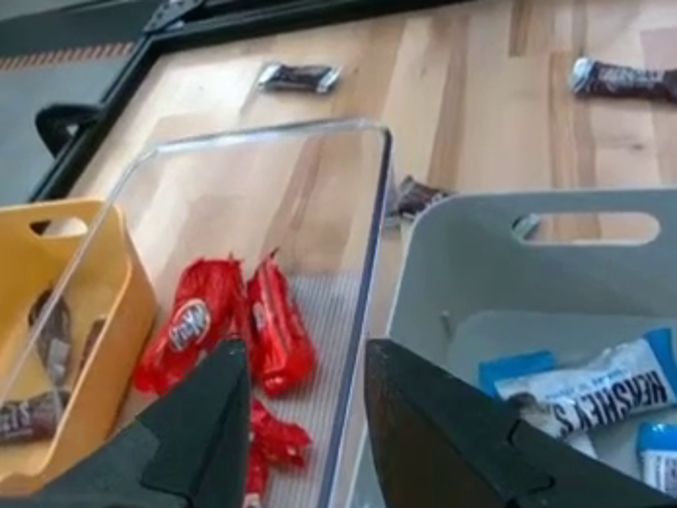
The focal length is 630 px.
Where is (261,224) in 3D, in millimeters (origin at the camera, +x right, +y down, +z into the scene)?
(-56, -21, 443)

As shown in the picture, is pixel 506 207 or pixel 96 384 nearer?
pixel 506 207

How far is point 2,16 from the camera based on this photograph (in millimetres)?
3652

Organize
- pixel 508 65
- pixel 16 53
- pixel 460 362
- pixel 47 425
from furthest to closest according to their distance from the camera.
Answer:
pixel 16 53
pixel 508 65
pixel 47 425
pixel 460 362

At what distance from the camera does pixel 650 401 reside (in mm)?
281

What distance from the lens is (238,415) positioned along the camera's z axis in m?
0.08

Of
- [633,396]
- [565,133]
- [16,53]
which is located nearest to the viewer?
[633,396]

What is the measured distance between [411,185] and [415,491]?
1.169 feet

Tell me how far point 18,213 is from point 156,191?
12.8cm

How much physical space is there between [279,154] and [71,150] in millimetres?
207

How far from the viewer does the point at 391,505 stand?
0.09 metres

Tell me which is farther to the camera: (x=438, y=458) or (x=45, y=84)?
(x=45, y=84)

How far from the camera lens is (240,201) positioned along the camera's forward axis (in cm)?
46.6

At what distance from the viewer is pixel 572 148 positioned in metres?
0.41

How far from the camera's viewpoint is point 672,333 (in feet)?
0.98

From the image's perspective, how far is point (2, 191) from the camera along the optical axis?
228.2 centimetres

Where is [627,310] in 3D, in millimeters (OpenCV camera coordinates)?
(134, 27, 318)

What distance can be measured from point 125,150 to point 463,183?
310 mm

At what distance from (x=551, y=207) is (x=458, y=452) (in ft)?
0.77

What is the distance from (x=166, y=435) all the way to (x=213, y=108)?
52.9 centimetres

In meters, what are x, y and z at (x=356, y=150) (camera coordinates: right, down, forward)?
(0.012, -0.076, 0.470)

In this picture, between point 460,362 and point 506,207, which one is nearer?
point 506,207

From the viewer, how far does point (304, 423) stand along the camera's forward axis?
0.33 m
